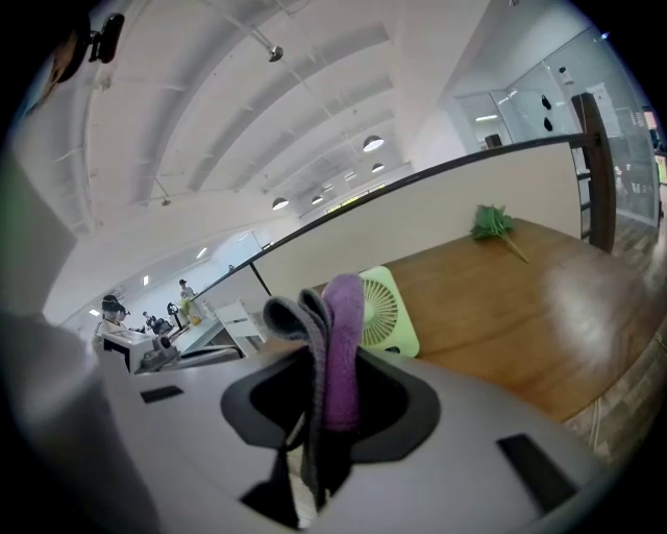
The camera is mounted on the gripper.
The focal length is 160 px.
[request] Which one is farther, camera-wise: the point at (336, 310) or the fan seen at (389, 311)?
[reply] The fan seen at (389, 311) is further away.
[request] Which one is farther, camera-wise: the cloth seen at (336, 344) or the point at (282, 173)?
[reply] The point at (282, 173) is further away.
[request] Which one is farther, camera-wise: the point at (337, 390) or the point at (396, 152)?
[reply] The point at (396, 152) is further away.
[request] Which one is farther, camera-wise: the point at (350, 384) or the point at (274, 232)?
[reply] The point at (274, 232) is further away.
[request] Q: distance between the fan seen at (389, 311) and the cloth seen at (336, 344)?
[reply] About 17.5 centimeters.
